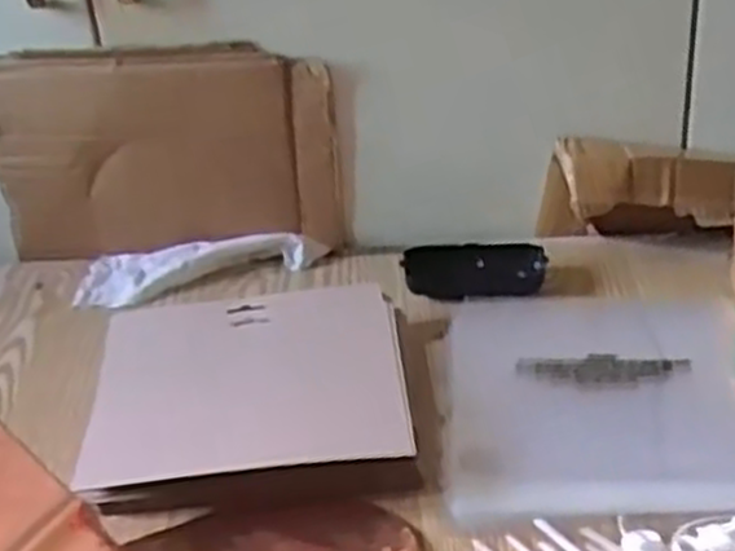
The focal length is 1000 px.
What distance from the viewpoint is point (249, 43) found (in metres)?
0.788

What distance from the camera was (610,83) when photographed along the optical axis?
820mm

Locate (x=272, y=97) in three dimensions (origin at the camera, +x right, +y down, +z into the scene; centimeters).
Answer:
(-7.7, -14.5, 81.2)

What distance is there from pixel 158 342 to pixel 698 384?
36.4 cm

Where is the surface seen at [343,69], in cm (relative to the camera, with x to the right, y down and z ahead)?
(-1.9, -16.8, 81.1)

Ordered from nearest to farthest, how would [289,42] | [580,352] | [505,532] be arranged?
[505,532], [580,352], [289,42]

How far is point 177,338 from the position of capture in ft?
2.261

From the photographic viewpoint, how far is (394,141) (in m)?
0.844

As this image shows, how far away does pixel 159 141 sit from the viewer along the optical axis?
2.735 feet

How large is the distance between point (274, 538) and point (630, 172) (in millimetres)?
419

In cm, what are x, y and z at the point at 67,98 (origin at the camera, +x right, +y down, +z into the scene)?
(-24.1, -14.2, 80.8)

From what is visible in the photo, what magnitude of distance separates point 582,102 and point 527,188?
0.087m

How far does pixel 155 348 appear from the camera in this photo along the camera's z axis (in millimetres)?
681

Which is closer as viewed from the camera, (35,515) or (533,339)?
(35,515)

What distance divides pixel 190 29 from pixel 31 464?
1.145 ft

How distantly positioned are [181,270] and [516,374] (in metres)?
0.298

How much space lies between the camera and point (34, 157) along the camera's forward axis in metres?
0.837

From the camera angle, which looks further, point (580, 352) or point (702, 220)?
point (702, 220)

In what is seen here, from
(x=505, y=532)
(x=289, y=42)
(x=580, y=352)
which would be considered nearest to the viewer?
(x=505, y=532)

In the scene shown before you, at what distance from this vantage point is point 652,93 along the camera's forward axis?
82.2 centimetres

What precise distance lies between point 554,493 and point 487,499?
40mm

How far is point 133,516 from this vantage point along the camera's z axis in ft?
1.960

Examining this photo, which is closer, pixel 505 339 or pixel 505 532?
pixel 505 532
